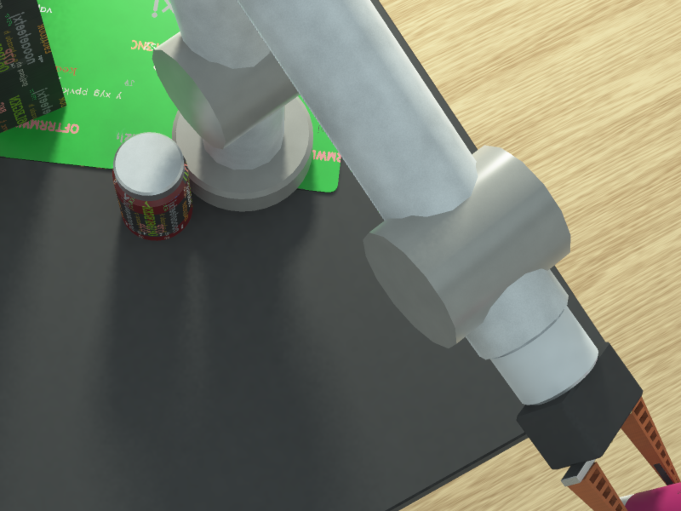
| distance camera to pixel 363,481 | 1.22 m |
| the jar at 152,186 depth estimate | 1.21 m |
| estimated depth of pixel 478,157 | 0.99 m |
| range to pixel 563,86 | 2.27 m |
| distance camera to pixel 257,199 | 1.28 m |
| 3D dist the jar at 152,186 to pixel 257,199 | 0.11 m |
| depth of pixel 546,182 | 2.20 m |
